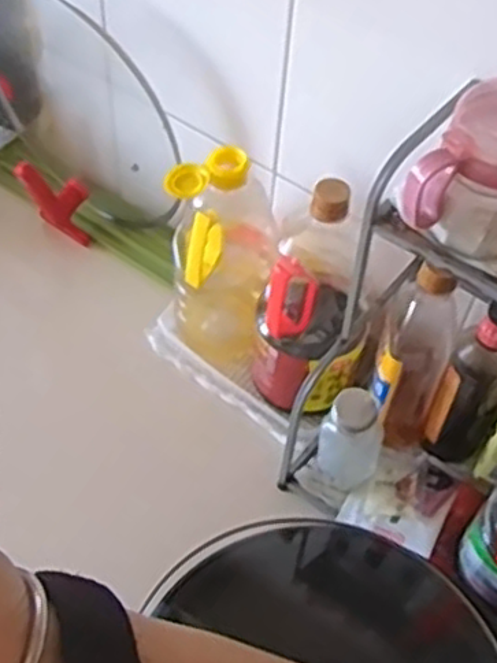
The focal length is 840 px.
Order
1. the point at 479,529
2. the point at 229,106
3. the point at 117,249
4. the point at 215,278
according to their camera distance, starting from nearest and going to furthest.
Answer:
the point at 479,529 < the point at 229,106 < the point at 215,278 < the point at 117,249

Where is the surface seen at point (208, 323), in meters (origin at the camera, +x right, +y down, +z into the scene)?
(-0.049, -0.009, 1.032)

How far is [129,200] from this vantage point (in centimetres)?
114.8

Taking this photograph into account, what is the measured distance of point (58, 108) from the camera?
1123 millimetres

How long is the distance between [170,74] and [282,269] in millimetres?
314

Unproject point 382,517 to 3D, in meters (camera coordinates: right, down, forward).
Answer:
(0.137, 0.191, 0.869)

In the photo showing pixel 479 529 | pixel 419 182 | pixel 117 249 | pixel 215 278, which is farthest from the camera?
pixel 117 249

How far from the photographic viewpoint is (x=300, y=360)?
35.46 inches

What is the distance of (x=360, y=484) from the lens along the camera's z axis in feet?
2.930

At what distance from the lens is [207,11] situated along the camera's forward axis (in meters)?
0.883

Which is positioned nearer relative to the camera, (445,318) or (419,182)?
(419,182)

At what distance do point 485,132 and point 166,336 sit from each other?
498 millimetres

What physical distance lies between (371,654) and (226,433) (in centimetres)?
28.4

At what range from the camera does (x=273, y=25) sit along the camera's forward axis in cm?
82.1

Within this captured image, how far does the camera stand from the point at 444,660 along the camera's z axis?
82.7 centimetres

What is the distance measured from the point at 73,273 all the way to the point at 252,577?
506 millimetres

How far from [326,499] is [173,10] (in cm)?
55.1

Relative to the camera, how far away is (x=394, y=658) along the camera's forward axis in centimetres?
83.7

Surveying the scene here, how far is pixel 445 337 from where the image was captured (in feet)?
2.680

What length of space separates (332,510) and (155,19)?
1.874 feet

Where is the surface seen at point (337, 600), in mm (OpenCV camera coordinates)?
(91, 277, 866)

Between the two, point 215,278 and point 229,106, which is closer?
point 229,106

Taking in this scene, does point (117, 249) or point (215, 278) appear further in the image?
point (117, 249)
